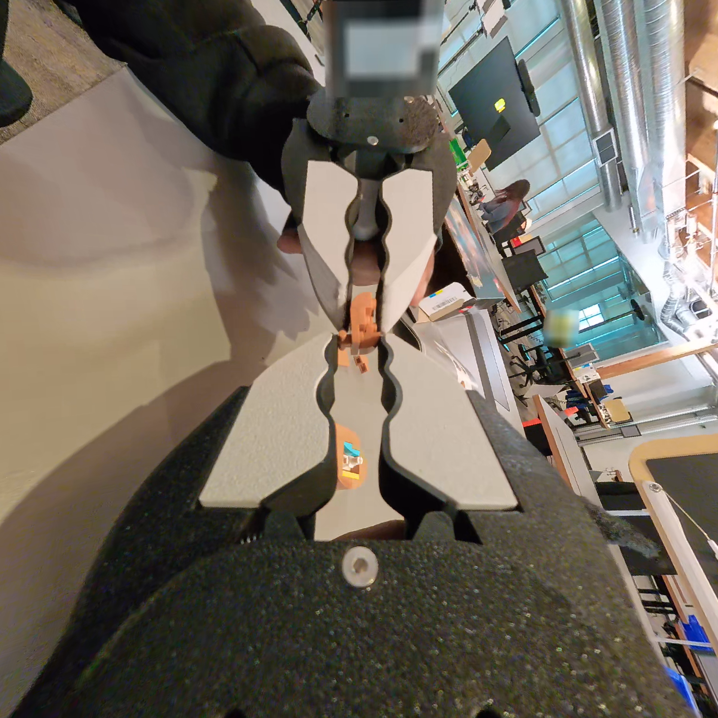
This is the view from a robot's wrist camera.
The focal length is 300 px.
[request] Can you tell how far pixel x=702, y=266 is from the camera? Measure in meters. Leave out the unit.
[reply] 4.60
[request] Which one is closer to the lens, pixel x=14, y=604 or pixel x=263, y=473, in this image?
[reply] pixel x=263, y=473
[request] Next, the distance between pixel x=263, y=473 and pixel x=14, y=604. Measure in meters. Leave out the unit.
[reply] 0.10
[request] Can you tell how far pixel x=489, y=103 is from the camera? Measure in meters. Leave out the unit.
[reply] 4.37
[request] From the camera's viewpoint, is pixel x=572, y=21 closer in than pixel x=264, y=374? True or false?
[reply] false
